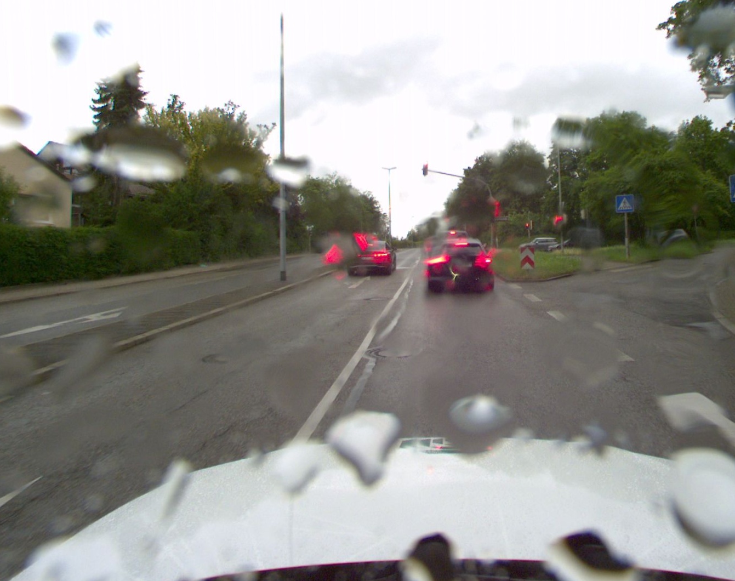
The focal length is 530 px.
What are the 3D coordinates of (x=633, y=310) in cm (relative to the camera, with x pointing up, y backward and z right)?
(-41, -1029, 543)

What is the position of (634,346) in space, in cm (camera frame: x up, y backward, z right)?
(-77, -705, 372)

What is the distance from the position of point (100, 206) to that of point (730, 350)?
38068 mm

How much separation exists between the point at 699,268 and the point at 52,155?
50109 millimetres

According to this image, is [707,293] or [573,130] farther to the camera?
[573,130]

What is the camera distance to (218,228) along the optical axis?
3669 centimetres

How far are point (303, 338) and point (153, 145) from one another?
1275 inches

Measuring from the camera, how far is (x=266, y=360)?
7238mm

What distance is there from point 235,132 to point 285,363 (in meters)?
33.8

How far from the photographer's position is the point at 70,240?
22510 millimetres

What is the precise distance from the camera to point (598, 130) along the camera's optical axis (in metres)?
54.1

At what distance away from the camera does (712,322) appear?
8885mm

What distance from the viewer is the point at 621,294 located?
42.0 feet

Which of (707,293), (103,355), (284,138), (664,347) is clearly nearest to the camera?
(664,347)

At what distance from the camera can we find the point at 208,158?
3653 centimetres

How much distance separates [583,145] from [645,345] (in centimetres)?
5461

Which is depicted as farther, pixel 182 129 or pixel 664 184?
pixel 182 129

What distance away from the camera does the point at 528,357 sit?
6.71 m

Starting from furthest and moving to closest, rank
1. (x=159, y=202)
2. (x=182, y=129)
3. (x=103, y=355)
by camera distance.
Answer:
(x=159, y=202) → (x=182, y=129) → (x=103, y=355)

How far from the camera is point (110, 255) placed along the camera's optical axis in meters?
25.1

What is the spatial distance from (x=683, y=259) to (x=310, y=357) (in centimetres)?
2399

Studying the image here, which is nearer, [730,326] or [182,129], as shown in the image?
[730,326]

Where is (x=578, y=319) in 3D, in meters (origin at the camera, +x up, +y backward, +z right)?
(-0.52, -9.41, 3.89)
